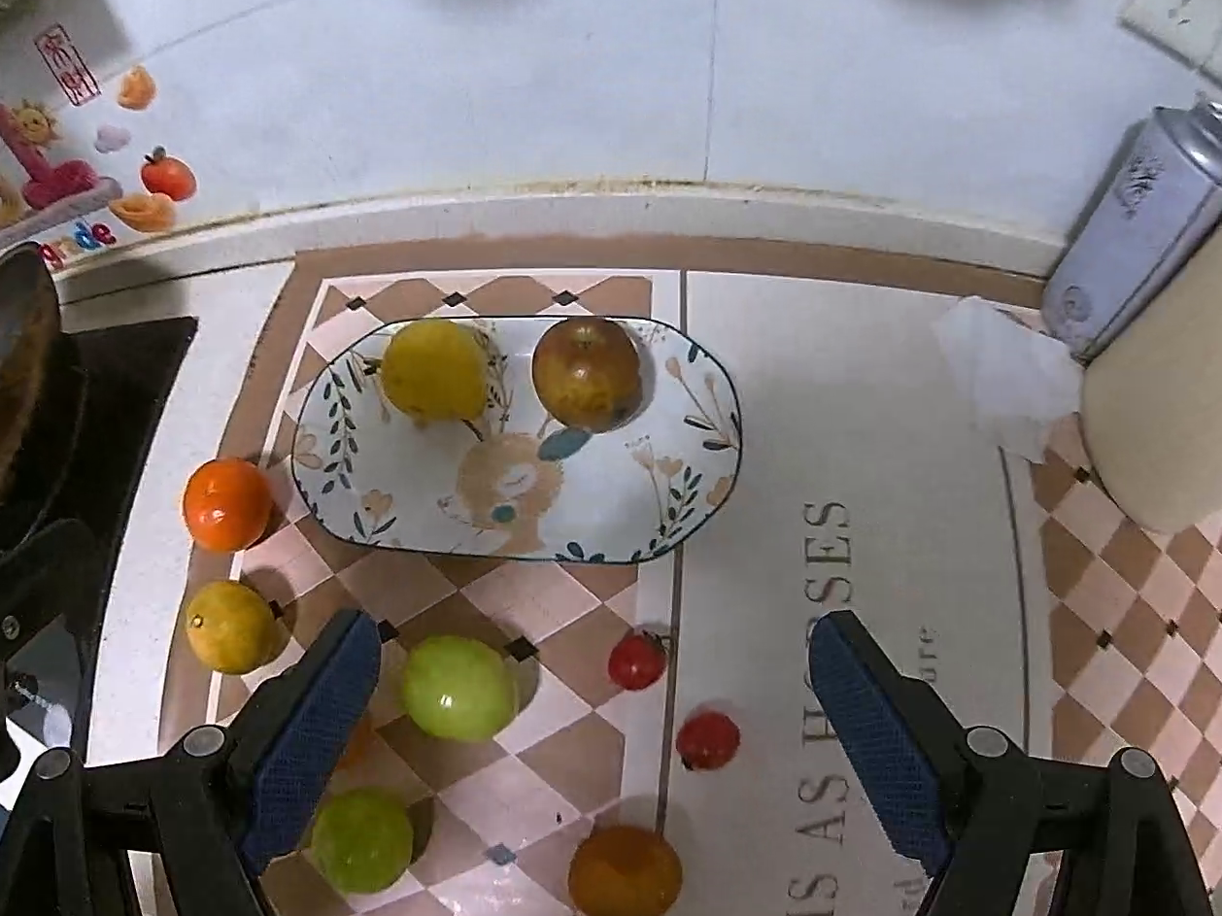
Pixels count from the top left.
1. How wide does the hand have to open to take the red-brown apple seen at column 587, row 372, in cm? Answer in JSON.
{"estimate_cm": 6.3}
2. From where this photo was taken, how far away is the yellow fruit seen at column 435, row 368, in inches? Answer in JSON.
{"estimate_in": 12.8}
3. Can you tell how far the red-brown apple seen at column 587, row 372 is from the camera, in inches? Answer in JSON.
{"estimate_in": 12.4}
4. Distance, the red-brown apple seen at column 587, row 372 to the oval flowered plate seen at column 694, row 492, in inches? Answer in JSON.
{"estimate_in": 3.5}
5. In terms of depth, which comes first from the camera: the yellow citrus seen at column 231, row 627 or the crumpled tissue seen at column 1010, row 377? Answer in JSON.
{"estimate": "yellow citrus"}
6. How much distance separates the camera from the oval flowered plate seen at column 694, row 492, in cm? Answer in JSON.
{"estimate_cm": 32.9}
